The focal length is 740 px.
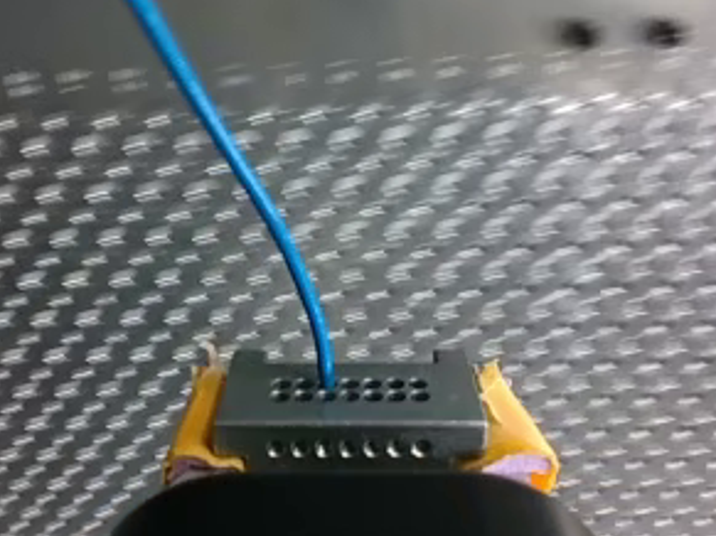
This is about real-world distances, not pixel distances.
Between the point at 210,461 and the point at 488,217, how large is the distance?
0.205m

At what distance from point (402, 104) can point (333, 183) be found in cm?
4.1

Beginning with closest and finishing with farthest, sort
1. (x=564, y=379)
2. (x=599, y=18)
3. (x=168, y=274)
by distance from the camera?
(x=599, y=18)
(x=168, y=274)
(x=564, y=379)

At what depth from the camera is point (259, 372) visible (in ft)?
0.441

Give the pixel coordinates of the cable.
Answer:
(237, 168)

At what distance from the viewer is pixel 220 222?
0.998 feet

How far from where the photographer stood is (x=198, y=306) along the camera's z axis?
1.061 ft

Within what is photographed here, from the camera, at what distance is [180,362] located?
0.338 meters

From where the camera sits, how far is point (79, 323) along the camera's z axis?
328 mm

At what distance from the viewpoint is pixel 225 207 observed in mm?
301

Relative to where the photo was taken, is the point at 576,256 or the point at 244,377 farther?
the point at 576,256

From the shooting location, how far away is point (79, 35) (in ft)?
0.879

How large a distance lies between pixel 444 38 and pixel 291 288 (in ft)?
0.395

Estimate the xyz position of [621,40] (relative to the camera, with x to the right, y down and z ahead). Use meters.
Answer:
(0.094, -0.081, 0.270)

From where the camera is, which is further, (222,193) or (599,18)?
(222,193)

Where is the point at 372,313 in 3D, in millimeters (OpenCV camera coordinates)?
(6, 20, 325)

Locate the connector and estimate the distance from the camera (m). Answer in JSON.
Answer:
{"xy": [355, 404], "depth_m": 0.124}

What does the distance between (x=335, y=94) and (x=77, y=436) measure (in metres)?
0.212

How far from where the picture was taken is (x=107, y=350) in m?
0.335
